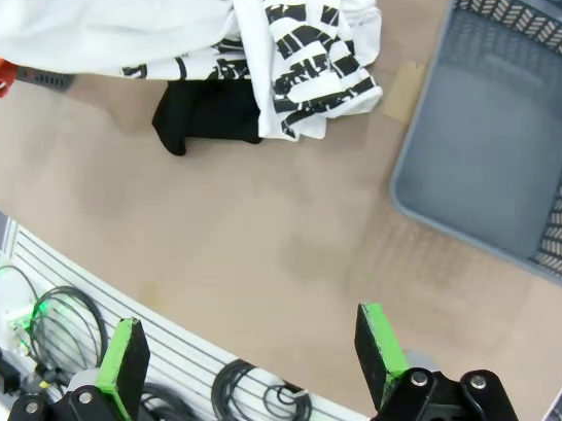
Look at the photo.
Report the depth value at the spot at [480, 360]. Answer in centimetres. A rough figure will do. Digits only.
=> 41
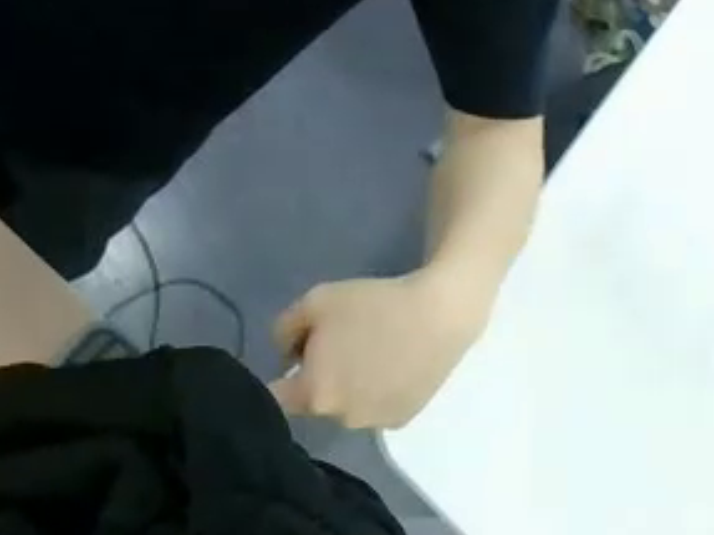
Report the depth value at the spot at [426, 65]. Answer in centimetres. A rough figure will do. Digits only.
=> 232
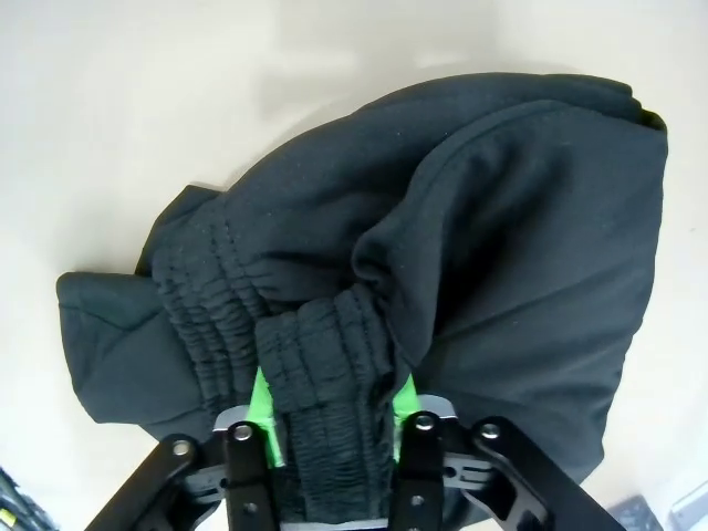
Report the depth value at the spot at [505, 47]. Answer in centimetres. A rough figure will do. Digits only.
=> 13
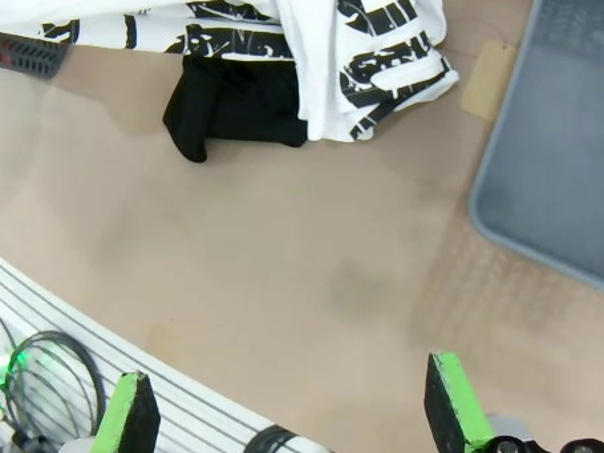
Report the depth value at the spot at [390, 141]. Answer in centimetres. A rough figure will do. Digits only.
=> 45
